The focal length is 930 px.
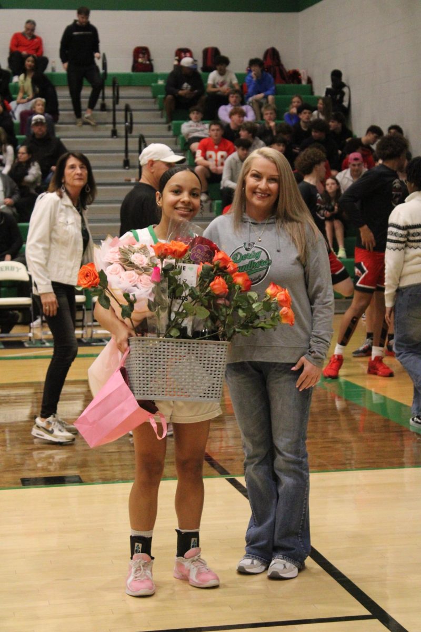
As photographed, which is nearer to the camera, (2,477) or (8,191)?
(2,477)

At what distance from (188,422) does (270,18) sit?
48.9 ft

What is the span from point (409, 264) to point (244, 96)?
10.1 meters

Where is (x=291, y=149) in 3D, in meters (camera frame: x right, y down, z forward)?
(1.12, -2.29, 12.75)

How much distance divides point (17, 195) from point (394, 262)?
6.91m

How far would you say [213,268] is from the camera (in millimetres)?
2912

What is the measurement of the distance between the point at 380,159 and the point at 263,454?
13.5ft

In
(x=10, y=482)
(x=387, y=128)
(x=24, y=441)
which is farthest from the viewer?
(x=387, y=128)

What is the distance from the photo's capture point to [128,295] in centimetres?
291

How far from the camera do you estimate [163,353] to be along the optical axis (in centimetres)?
287

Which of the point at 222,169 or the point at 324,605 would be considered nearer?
the point at 324,605

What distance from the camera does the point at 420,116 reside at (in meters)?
12.6

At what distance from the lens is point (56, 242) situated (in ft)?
16.9

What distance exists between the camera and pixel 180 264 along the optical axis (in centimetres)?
293

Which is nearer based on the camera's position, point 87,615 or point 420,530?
point 87,615

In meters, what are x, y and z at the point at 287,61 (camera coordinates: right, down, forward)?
(1.40, -4.66, 16.94)

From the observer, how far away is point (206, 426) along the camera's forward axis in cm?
316

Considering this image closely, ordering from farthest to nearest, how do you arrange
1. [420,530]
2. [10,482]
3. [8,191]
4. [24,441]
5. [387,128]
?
[387,128] → [8,191] → [24,441] → [10,482] → [420,530]

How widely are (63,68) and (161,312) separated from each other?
511 inches

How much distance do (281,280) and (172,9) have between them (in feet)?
46.6

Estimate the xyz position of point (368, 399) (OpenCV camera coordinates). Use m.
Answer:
(1.10, 0.58, 6.43)

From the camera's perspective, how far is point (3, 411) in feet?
20.2

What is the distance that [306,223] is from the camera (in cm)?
329
